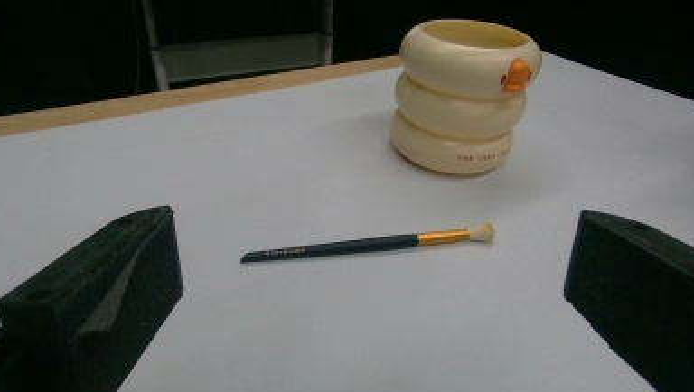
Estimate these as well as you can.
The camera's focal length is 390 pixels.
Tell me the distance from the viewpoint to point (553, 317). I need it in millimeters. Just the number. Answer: 215
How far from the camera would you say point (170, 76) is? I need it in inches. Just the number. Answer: 61.9
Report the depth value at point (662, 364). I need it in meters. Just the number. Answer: 0.070
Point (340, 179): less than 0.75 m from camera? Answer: yes
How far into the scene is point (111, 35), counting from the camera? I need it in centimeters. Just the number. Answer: 141.1
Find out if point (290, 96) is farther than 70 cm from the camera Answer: no
